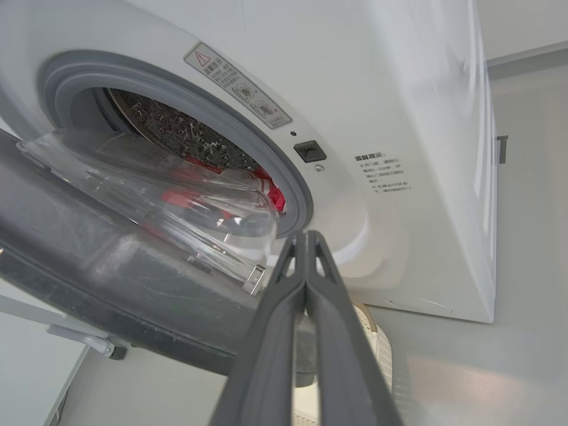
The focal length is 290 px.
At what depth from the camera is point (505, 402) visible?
0.361 meters

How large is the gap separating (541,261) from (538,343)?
5.24 inches

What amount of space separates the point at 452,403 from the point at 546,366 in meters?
0.138

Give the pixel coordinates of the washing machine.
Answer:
[389, 118]

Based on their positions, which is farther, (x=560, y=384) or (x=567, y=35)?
(x=567, y=35)

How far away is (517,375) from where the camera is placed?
371 mm

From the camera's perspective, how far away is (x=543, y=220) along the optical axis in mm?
473

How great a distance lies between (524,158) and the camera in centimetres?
56.0

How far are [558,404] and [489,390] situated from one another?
8.0 centimetres

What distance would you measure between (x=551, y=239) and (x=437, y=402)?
0.323m

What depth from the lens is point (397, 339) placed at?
0.500 metres

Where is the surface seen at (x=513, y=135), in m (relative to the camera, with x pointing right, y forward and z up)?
(0.490, 0.607, 0.166)

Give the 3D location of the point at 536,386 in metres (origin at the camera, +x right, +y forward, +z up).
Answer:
(0.342, 0.352, -0.234)

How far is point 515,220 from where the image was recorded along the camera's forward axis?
49.9 cm

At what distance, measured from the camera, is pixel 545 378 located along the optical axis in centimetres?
35.2

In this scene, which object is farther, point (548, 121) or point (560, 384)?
point (548, 121)

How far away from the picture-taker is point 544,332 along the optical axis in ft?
1.255
